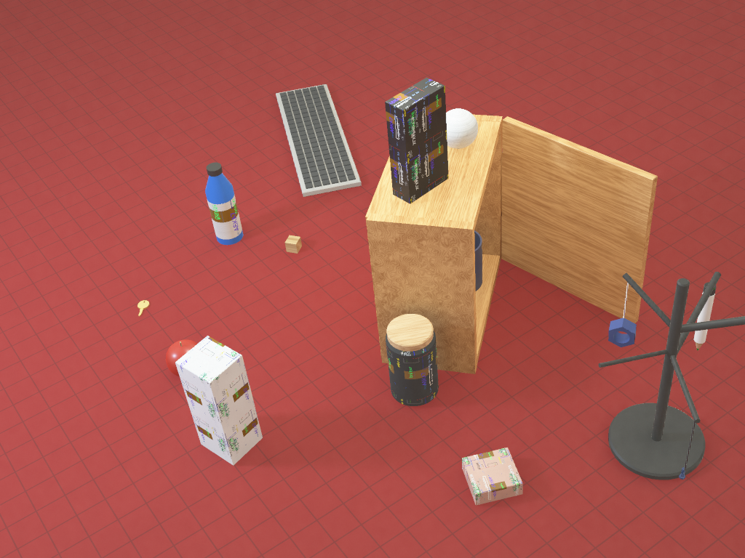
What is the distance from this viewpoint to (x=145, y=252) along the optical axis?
6.689 feet

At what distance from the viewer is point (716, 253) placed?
1.89 metres

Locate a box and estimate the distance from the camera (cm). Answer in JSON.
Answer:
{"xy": [220, 399], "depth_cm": 150.6}

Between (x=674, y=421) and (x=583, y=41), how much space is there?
128.2 cm

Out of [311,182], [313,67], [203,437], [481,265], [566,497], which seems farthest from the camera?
[313,67]

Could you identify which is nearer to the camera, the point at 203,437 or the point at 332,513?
the point at 332,513

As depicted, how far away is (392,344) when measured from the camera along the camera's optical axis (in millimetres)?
1584

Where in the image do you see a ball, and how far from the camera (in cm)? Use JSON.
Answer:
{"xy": [460, 128], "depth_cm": 160.9}

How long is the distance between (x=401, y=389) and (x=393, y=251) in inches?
9.53

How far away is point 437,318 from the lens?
1.64m

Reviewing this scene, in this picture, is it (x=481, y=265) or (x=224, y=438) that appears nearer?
(x=224, y=438)

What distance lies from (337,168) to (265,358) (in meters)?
0.57

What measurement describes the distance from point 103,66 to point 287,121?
2.101 ft

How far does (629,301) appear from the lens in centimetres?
173.6

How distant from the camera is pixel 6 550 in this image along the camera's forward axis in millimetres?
1518

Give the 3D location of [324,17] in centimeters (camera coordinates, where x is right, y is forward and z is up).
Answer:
(-13.6, 275.8, 73.6)

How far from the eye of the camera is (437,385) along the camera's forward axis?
5.475 feet

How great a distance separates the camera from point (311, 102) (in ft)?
7.85

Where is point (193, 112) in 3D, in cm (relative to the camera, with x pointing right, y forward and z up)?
(-44.6, 243.8, 41.6)
